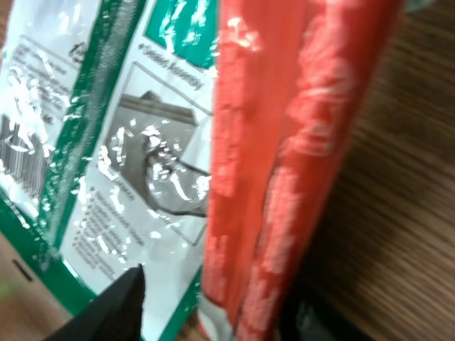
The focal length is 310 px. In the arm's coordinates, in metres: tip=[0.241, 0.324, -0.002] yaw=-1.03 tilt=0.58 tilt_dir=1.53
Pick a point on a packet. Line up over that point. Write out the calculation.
Packet: at (89, 194)
Spot straight below the gripper: (211, 282)
Offset right in the picture ~ -0.057 m
Offset up in the picture ~ 0.021 m
Picture right, in the arm's axes = (cos(yaw), sin(yaw)) = (cos(-1.03), sin(-1.03)) = (0.515, -0.857)
Picture up, in the arm's axes = (-sin(yaw), cos(yaw)) = (0.857, 0.515)
Move = offset right * picture right + offset up * picture up = -0.057 * (0.515, -0.857) + 0.021 * (0.857, 0.515) = (-0.011, 0.060) m
Target = tip + move = (0.241, 0.324) + (-0.011, 0.060) = (0.230, 0.384) m
Distance to move = sqrt((-0.011)**2 + 0.060**2) = 0.061 m
Lined up before the move (within 0.02 m)? 0.061 >= 0.02, so no
